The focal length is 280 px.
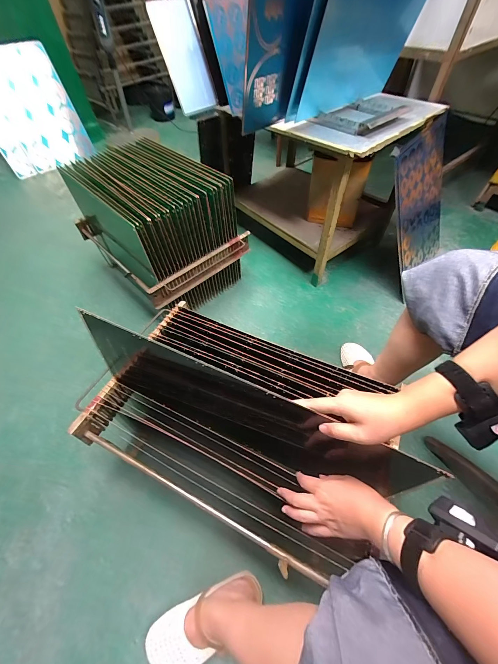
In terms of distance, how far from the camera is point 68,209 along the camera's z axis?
139.9 centimetres

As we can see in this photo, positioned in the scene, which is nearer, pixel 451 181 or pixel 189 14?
pixel 189 14

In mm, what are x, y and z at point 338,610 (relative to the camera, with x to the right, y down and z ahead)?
(97, 303, 309)

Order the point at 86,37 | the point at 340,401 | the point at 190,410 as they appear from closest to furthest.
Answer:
1. the point at 340,401
2. the point at 190,410
3. the point at 86,37

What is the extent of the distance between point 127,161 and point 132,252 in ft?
0.921

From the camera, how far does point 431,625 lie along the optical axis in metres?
0.265

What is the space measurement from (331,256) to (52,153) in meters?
1.763

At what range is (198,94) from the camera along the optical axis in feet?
2.525

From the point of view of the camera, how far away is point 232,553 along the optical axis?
0.636m

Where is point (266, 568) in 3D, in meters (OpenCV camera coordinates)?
(0.040, 0.522, 0.626)

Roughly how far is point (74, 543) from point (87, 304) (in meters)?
0.722

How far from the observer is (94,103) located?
6.048 ft

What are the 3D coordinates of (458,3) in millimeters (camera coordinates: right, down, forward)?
(655, -1028, 842)

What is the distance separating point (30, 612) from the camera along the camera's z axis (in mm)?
586

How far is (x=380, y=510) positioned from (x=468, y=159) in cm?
195.9

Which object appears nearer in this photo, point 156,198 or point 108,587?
point 108,587

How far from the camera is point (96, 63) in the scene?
65.97 inches

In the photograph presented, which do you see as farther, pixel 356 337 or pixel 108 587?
pixel 356 337

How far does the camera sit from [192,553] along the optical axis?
0.626 meters

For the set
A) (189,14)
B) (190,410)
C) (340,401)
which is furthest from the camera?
(189,14)

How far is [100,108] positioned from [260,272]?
6.054 ft

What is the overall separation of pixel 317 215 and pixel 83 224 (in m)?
0.869

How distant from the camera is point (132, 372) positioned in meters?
0.620
